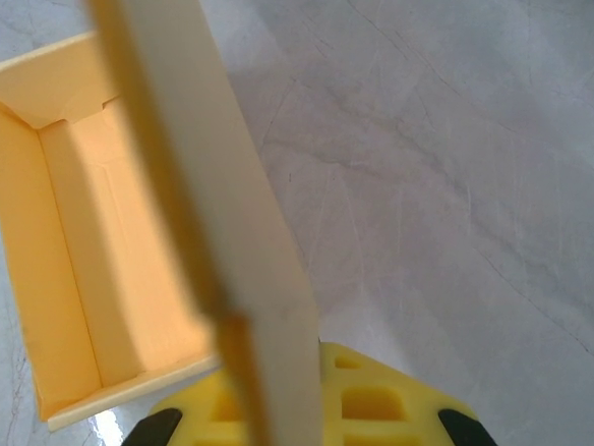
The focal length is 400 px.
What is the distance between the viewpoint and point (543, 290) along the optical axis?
0.18 meters

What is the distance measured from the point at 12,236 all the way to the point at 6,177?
0.092ft

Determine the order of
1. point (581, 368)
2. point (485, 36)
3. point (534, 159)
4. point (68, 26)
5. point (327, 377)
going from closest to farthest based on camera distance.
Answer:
point (327, 377) < point (581, 368) < point (534, 159) < point (485, 36) < point (68, 26)

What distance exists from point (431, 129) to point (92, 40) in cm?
17.3

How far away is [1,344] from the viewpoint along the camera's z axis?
191 mm

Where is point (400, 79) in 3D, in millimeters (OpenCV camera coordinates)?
(58, -80, 222)

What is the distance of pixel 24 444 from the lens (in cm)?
17.8

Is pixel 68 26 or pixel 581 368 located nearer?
pixel 581 368

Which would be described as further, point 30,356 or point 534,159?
point 534,159

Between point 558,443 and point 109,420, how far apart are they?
194mm

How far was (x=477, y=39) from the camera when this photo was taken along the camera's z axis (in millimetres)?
227

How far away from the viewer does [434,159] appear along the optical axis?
20.7cm

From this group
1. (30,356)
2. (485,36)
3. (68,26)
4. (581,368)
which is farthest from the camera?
(68,26)

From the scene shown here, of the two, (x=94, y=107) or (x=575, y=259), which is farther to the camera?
(x=94, y=107)

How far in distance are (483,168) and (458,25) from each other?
3.62 inches

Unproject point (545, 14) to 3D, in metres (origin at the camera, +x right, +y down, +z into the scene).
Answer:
(0.146, -0.123, 0.229)

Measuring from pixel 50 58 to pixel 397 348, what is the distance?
7.99 inches

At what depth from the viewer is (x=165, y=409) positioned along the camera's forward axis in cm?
6.4

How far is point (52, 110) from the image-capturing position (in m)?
0.20

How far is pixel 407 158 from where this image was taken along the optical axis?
20.8cm

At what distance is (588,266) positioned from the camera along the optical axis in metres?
0.19

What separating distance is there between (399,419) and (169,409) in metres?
0.04

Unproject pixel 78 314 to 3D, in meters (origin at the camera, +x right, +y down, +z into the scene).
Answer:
(-0.102, 0.042, 0.187)
